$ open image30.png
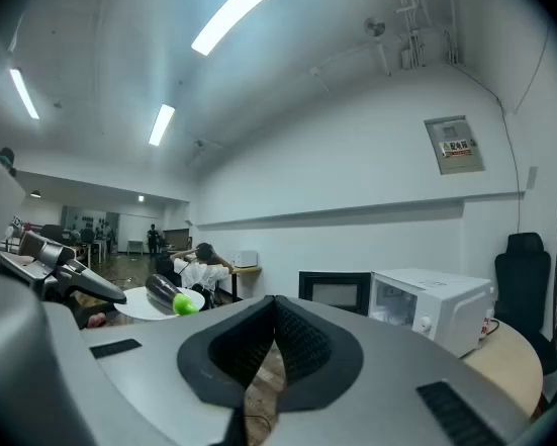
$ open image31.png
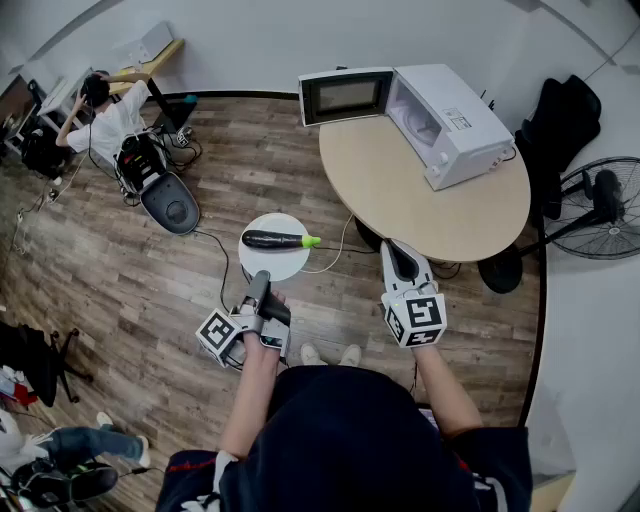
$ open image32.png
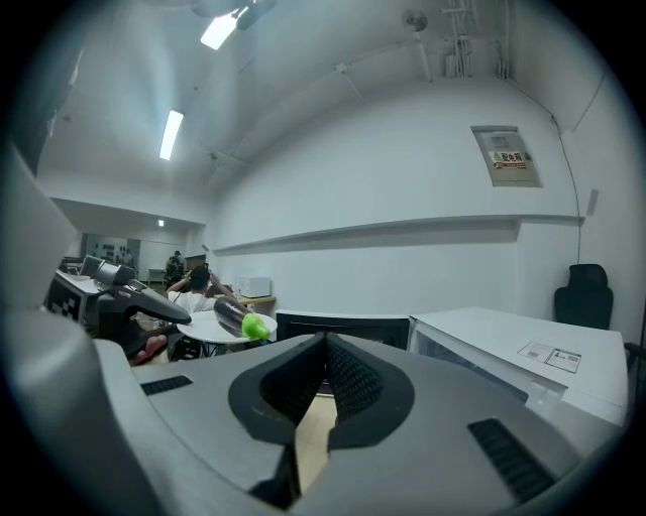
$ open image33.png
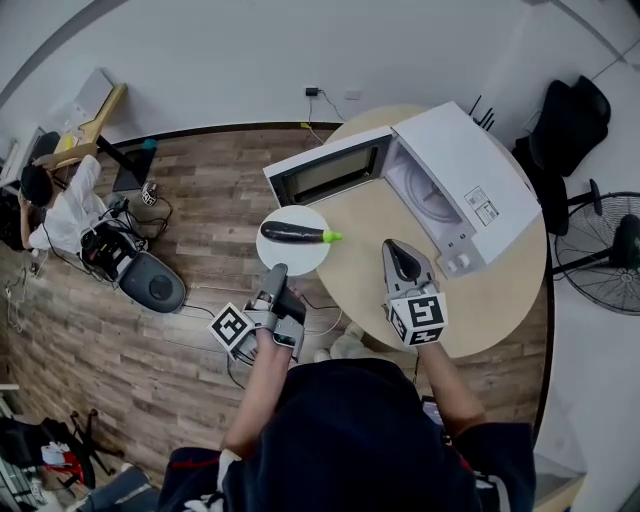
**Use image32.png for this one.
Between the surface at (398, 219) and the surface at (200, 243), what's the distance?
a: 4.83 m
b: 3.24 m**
a

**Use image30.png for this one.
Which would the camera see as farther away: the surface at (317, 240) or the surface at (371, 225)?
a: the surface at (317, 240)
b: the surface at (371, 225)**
a

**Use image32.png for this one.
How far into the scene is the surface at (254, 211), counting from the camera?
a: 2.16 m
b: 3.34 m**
a

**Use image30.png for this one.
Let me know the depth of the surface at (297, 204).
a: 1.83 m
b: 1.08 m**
a

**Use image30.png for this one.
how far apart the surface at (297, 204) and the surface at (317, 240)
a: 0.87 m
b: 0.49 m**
b

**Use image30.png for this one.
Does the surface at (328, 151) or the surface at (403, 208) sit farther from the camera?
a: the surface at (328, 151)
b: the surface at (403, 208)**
a

